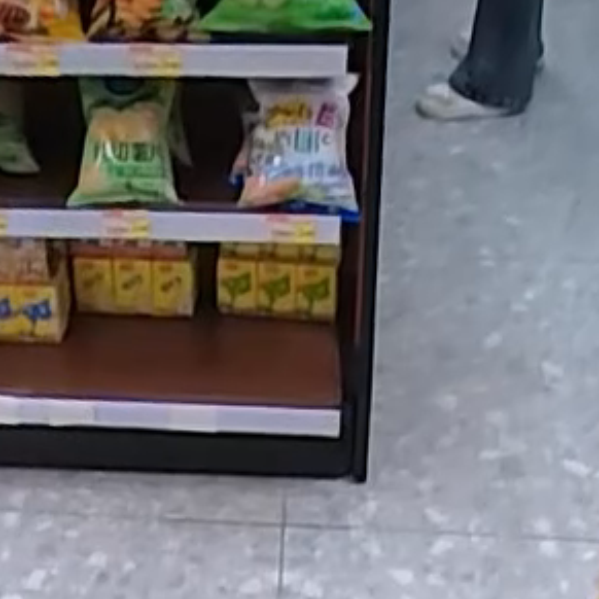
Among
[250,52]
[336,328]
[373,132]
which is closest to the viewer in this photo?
[250,52]

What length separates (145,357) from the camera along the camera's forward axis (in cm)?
197.6

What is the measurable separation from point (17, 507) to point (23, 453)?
89 millimetres

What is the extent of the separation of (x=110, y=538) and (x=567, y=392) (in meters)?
0.90

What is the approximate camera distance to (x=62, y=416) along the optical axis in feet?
5.79

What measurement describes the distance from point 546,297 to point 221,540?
1013 millimetres

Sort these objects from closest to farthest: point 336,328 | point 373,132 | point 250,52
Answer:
point 250,52 → point 373,132 → point 336,328

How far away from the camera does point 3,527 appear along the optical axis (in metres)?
1.79

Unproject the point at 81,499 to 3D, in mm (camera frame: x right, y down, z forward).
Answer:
(-343, 314, 1862)

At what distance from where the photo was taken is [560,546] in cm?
184.2

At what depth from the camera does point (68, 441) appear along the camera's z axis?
180.5 centimetres

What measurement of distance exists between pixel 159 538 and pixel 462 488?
511mm

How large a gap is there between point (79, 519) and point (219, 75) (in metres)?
0.71

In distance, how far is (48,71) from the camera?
1.59 meters

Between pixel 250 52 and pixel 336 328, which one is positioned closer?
pixel 250 52

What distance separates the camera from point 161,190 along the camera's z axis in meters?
1.70

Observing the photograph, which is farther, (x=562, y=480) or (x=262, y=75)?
(x=562, y=480)

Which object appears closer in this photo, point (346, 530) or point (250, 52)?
point (250, 52)

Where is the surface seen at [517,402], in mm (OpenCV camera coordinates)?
(382, 180, 2147)

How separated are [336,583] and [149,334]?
1.751ft

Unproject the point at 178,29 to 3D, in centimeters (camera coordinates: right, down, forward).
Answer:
(-16.4, -36.7, 159.3)

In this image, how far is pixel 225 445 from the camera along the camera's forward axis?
1818 mm

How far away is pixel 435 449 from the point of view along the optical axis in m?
2.03
